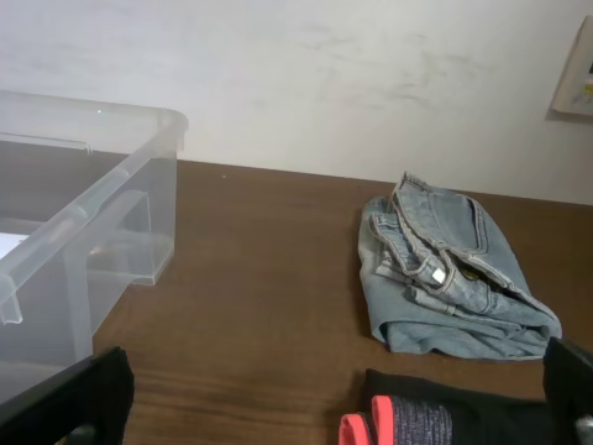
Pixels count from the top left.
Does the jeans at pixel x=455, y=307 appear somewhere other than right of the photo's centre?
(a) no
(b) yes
(a) no
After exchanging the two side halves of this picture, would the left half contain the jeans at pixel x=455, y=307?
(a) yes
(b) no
(a) yes
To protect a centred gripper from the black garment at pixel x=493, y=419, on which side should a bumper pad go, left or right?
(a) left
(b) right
(b) right
